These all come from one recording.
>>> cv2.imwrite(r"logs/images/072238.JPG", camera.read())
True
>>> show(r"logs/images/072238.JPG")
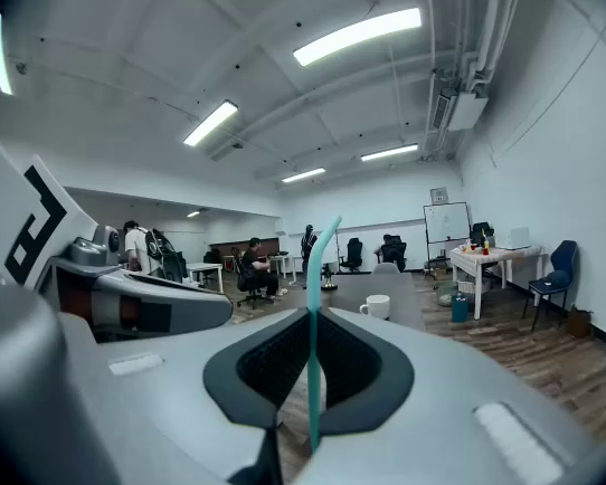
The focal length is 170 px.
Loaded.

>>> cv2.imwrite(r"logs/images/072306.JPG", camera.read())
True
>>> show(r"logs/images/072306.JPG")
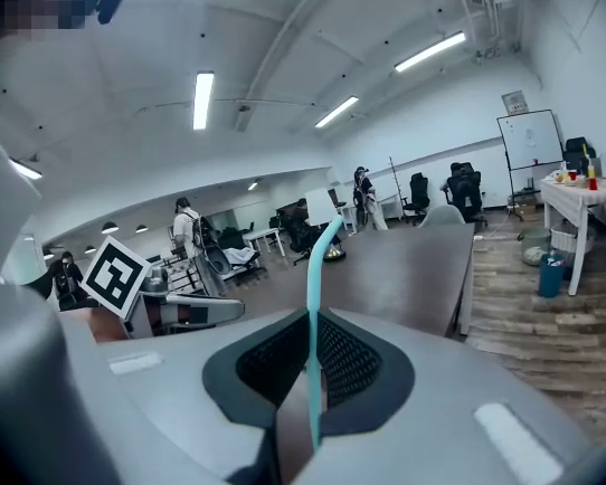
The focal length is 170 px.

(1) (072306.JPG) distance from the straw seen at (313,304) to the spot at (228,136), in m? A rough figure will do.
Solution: 4.4 meters.
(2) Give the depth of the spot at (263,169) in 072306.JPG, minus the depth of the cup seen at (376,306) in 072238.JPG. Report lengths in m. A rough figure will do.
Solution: 3.2 meters.
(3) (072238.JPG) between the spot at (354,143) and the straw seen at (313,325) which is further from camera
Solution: The spot at (354,143).
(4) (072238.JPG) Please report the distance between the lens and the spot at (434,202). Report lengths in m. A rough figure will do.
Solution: 3.5 meters.
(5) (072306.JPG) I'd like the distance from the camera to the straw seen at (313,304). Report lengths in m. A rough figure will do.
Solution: 0.1 meters.
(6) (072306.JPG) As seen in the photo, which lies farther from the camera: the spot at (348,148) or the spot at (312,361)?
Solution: The spot at (348,148).
